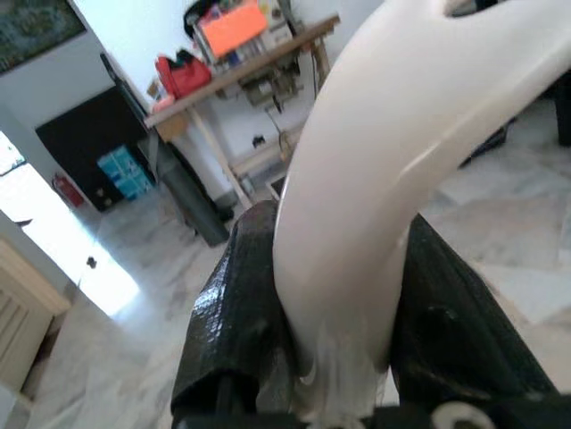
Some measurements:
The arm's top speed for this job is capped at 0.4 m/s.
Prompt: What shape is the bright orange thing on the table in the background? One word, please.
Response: Rectangular

Prompt: In three-dimensional space, how far apart are pixel [422, 150] and the white grip at pixel [401, 134]?
Response: 0.5 centimetres.

Prompt: Could you check if the white grip at pixel [401, 134] is closer to the camera than 13 centimetres?
Response: Yep.

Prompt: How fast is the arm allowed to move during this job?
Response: The arm may move at up to 0.4 m/s.

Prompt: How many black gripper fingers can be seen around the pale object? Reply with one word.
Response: Two

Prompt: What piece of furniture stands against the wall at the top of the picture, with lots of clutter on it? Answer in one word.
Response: Table

